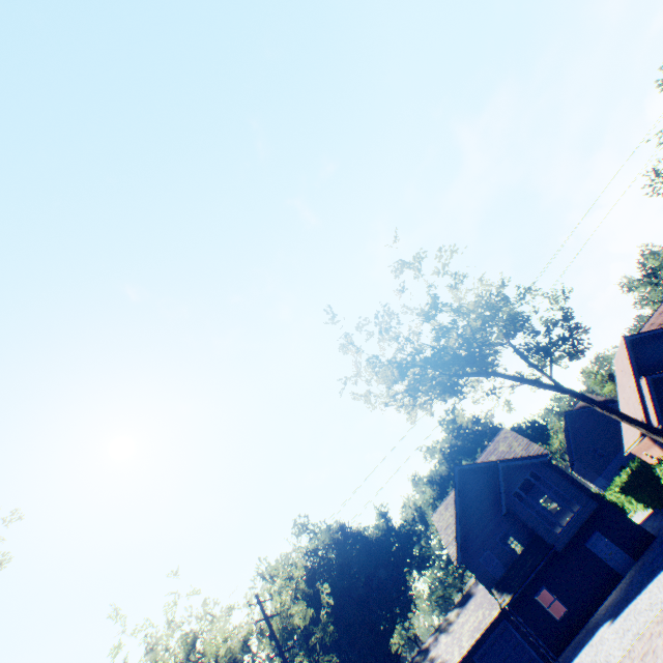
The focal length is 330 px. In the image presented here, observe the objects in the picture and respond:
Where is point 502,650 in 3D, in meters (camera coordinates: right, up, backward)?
(11.46, -21.29, -22.16)

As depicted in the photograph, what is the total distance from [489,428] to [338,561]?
126ft

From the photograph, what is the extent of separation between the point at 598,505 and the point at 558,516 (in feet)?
34.0

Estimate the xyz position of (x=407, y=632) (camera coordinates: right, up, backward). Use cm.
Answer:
(1270, -5021, -5531)

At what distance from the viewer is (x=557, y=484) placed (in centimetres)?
2328

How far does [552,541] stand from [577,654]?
5.62m

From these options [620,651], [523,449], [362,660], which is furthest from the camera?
[362,660]

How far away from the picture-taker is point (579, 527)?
22.6 metres

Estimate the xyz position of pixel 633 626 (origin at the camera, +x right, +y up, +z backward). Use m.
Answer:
(13.12, -12.81, -14.41)

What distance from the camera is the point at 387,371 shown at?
70.2ft

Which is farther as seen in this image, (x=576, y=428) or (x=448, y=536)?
(x=576, y=428)

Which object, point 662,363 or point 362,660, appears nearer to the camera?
point 662,363

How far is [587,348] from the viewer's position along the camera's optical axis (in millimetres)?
19547

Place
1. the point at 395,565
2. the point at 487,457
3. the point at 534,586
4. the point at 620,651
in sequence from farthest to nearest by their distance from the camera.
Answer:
the point at 395,565 > the point at 487,457 > the point at 534,586 > the point at 620,651

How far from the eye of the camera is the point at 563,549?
2261cm

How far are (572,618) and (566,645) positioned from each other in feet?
5.15

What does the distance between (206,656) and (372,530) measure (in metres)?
35.7

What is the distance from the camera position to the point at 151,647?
22.8m

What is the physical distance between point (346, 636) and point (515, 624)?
113 ft

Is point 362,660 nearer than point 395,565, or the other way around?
point 362,660

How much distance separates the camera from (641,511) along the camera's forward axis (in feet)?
94.4

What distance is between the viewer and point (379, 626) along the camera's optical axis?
4641 centimetres

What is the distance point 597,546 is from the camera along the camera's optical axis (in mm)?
21906
